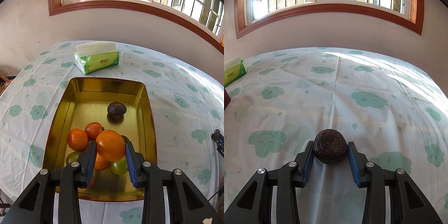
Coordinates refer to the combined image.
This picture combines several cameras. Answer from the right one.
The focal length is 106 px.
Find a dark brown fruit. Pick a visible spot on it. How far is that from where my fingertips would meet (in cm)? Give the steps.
Where the fingertips would meet: pixel (331, 146), depth ≈ 12.9 cm
Dark brown fruit: pixel (330, 146), depth ≈ 10.1 cm
Ahead = object depth - fingertip depth = 10.1 - 12.9 = -2.8 cm
Right of the fingertips ≈ -0.1 cm
Down from the fingertips ≈ -0.7 cm
Straight-line distance = √(ahead² + right² + down²) = √((-2.8)² + (-0.1)² + (-0.7)²) = 2.9 cm
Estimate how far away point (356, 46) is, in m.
0.573
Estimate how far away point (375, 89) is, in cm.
20.8
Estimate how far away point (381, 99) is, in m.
0.186
